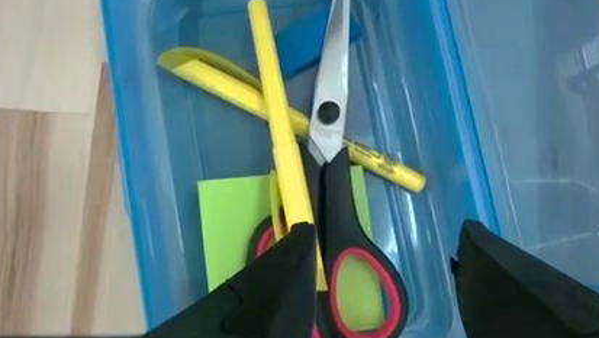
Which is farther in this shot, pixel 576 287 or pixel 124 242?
pixel 124 242

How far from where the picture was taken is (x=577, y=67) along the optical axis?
0.809 ft

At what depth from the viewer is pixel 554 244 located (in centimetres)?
23.1

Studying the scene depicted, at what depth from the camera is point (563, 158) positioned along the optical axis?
23.8 centimetres

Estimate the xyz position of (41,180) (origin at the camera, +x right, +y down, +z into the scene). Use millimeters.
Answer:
(-116, 5, 222)

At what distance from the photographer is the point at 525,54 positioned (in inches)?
9.67

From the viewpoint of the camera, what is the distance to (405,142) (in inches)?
9.25

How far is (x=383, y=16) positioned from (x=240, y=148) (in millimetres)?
102

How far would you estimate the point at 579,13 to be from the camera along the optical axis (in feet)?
0.824

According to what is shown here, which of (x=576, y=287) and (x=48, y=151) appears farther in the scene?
(x=48, y=151)

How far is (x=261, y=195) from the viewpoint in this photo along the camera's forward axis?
20.7 cm

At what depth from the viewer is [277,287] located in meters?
0.072

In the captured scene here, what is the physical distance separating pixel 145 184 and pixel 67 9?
0.331 feet

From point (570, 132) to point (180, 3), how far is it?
0.699 ft

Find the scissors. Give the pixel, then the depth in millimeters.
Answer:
(334, 192), 205 millimeters

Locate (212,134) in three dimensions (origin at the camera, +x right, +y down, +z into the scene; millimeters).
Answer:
(-41, -17, 230)

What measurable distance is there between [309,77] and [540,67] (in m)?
0.126
